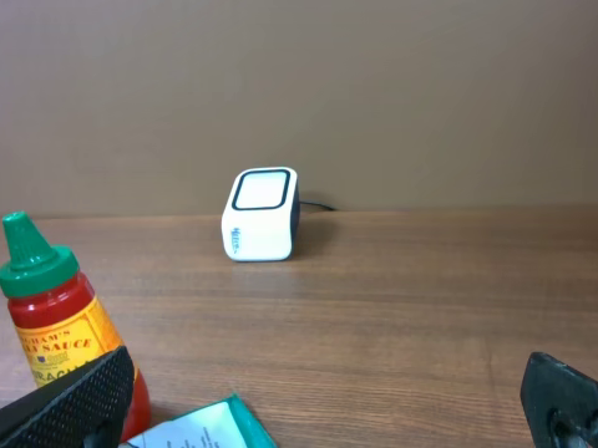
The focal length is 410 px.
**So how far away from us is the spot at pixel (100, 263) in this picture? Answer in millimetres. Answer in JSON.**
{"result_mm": 580}

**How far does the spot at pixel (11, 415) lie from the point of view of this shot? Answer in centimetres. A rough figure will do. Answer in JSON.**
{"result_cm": 7}

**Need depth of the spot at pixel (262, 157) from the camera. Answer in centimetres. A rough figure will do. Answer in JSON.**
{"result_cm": 63}

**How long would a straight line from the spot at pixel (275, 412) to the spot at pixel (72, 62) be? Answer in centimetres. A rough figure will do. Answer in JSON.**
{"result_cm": 59}

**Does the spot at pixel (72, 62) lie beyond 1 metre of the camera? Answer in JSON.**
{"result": false}

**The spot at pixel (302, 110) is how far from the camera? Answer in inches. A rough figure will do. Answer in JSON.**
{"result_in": 23}

